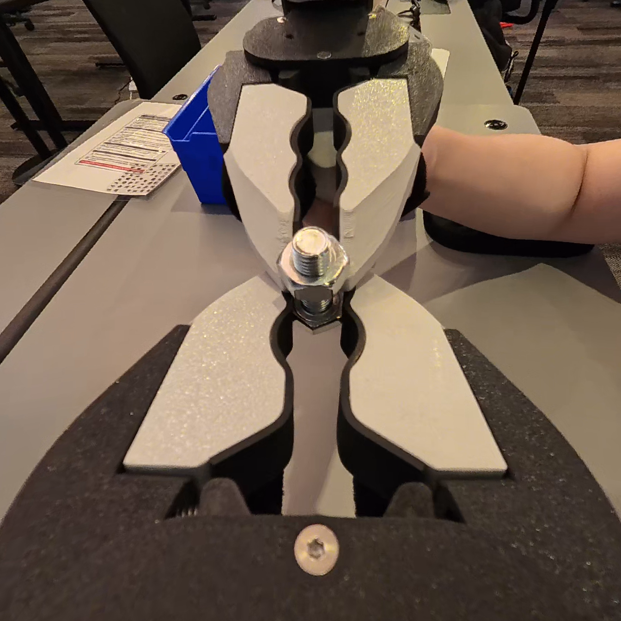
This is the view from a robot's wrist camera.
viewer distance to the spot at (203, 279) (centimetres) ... 40.4
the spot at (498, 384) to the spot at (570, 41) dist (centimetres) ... 384.0
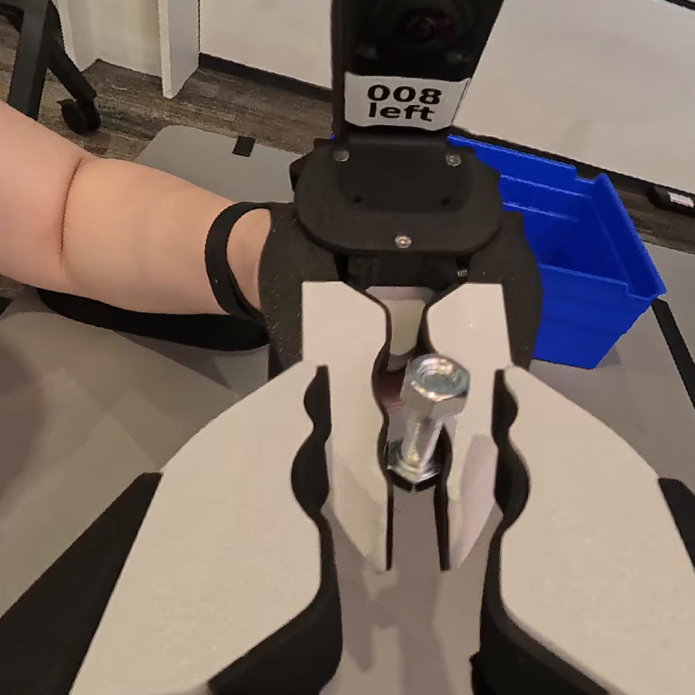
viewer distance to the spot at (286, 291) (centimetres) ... 19.0
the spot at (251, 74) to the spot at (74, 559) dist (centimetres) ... 306.7
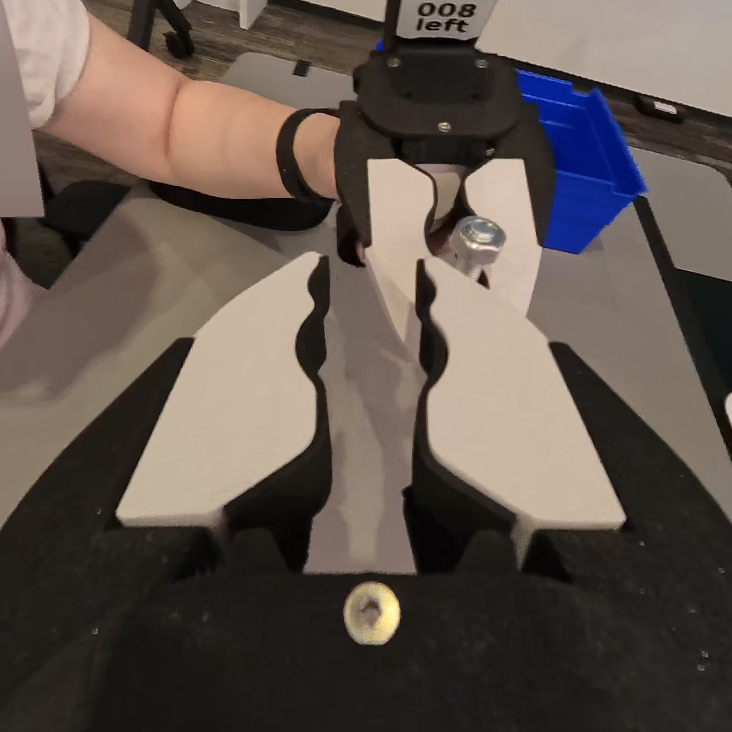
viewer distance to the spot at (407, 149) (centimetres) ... 18.1
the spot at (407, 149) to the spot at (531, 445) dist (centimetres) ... 14.9
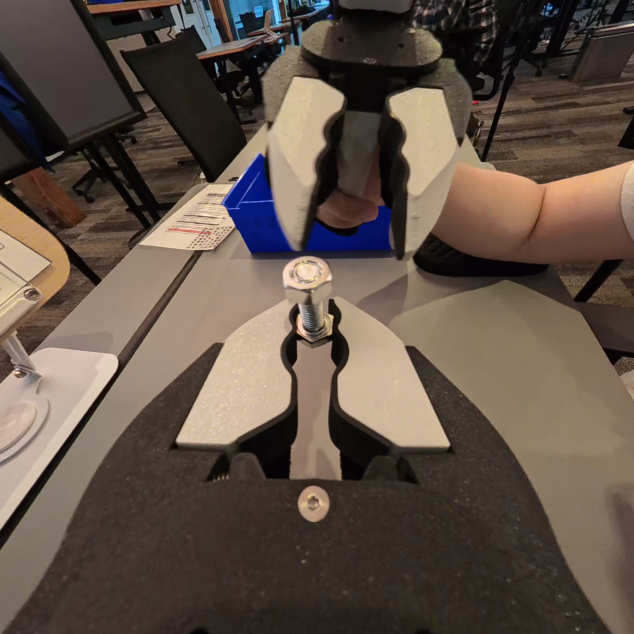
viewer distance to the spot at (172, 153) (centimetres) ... 339.9
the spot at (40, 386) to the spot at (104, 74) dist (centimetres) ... 77.3
